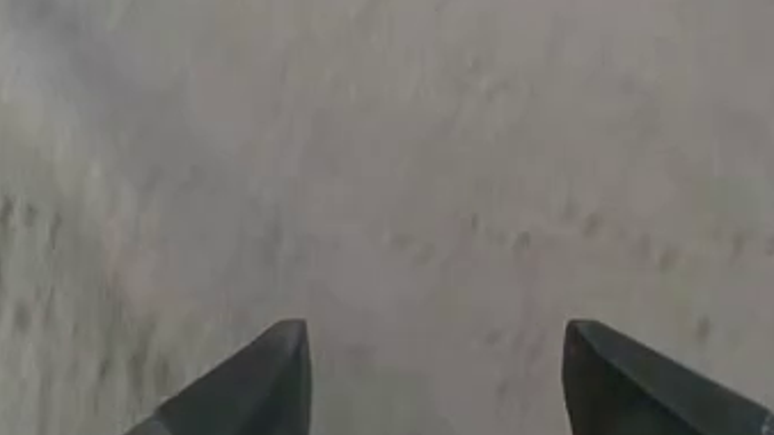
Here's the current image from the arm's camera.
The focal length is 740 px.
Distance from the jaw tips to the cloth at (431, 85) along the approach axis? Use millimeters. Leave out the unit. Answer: 65
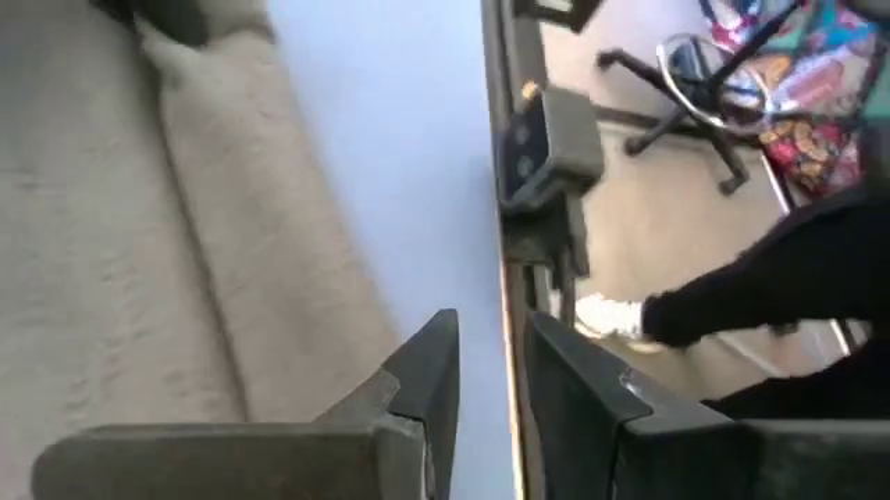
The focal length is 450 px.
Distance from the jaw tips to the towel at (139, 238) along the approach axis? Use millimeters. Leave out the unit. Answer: 58
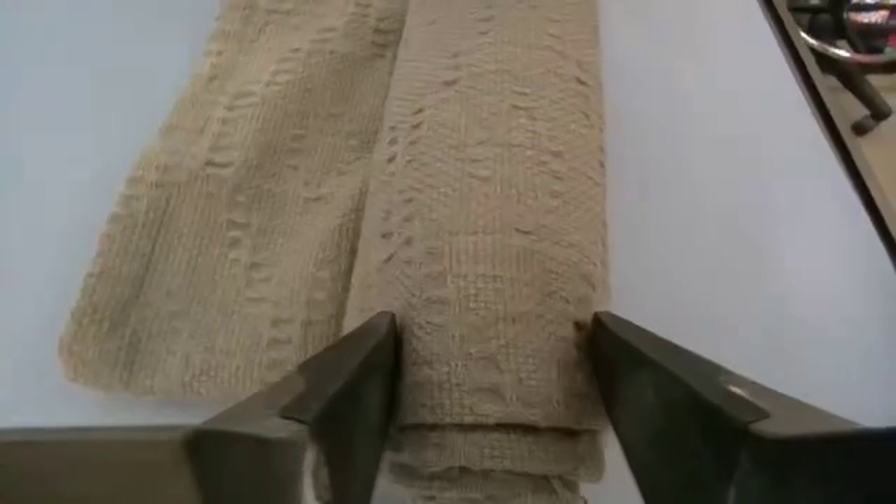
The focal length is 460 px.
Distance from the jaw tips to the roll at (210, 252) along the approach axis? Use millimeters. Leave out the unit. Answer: 28
